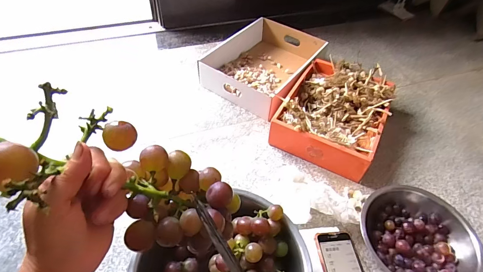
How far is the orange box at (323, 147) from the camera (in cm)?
96.4
